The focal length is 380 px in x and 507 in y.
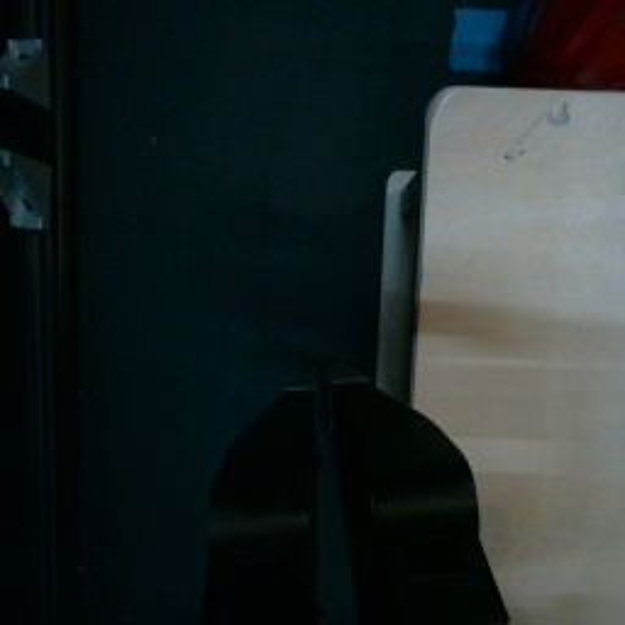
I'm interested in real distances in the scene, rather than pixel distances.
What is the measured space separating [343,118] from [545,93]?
0.400 feet

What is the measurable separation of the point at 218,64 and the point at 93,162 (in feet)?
0.29

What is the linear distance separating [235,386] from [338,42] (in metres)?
0.16

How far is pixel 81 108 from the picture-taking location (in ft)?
0.76

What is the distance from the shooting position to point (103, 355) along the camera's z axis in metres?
0.24

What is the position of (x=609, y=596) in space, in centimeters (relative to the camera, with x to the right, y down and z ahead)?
(9.9, 7.1, 12.7)

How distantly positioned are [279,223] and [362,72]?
0.08 metres

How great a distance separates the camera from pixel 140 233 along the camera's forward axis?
0.769 ft

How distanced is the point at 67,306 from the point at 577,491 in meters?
0.27

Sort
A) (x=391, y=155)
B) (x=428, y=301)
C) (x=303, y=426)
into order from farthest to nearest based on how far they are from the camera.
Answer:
(x=391, y=155), (x=428, y=301), (x=303, y=426)

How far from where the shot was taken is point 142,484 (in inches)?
9.82

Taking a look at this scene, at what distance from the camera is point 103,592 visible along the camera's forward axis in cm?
25.9

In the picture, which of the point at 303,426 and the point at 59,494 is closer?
the point at 303,426

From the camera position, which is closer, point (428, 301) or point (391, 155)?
point (428, 301)

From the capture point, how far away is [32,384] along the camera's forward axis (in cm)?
23.8

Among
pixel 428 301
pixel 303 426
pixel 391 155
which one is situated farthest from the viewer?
pixel 391 155

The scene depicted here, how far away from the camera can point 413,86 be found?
215mm

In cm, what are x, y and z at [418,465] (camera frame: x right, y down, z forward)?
(2.1, 2.2, 7.4)

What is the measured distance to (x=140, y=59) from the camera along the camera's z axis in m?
0.22

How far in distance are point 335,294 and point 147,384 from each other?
0.418 feet

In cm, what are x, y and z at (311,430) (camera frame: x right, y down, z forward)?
(0.0, 2.1, 9.1)

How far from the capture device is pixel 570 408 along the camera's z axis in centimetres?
12.1

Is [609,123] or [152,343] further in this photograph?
[152,343]
